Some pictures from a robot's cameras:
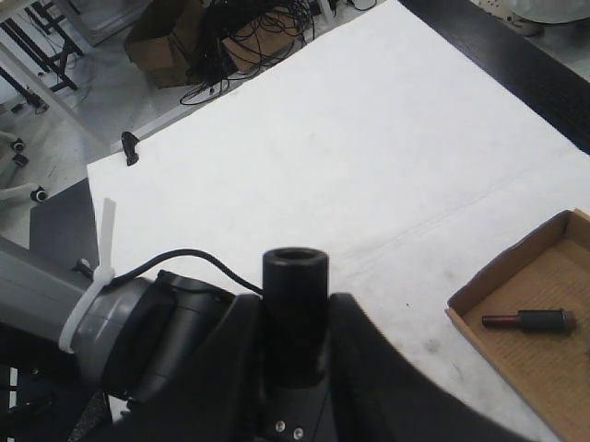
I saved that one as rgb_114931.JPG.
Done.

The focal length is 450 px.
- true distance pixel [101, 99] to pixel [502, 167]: 228 cm.
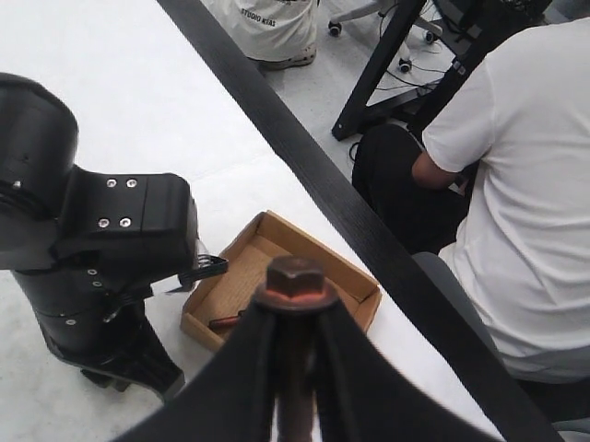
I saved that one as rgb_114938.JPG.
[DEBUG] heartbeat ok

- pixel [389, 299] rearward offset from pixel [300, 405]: 43 cm.
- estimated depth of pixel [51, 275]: 25 cm.
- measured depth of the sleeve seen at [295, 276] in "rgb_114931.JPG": 11 cm.
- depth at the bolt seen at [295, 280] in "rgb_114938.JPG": 10 cm.
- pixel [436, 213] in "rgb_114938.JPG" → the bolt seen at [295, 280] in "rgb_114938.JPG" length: 80 cm.
